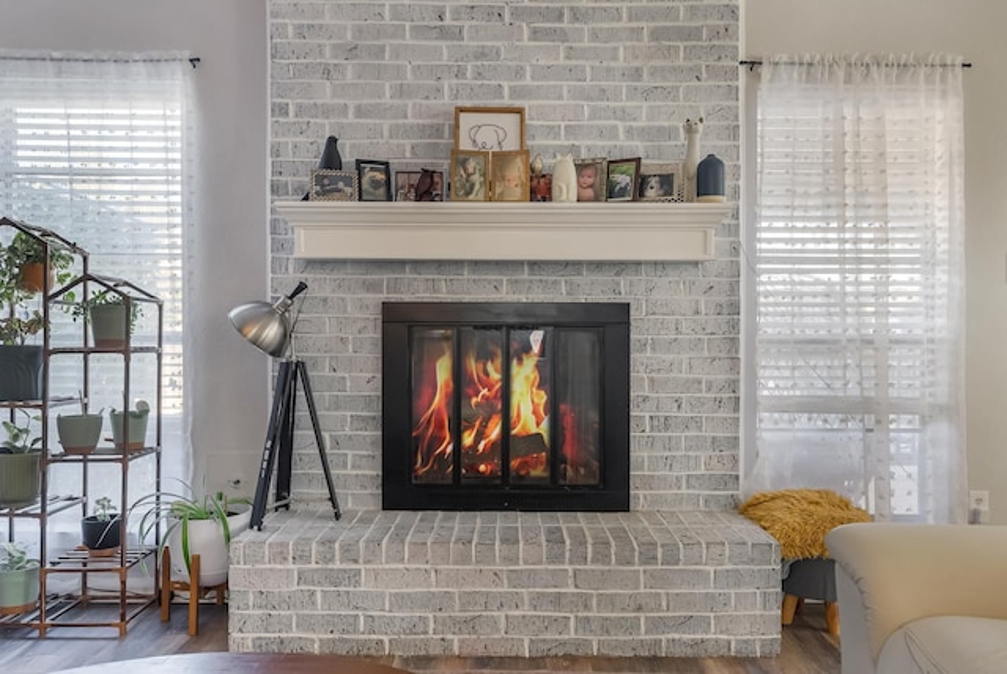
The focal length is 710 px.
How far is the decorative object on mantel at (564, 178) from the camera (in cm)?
263.9
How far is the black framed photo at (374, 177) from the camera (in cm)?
271.7
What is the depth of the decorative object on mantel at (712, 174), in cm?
264.1
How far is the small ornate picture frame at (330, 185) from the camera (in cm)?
267.0
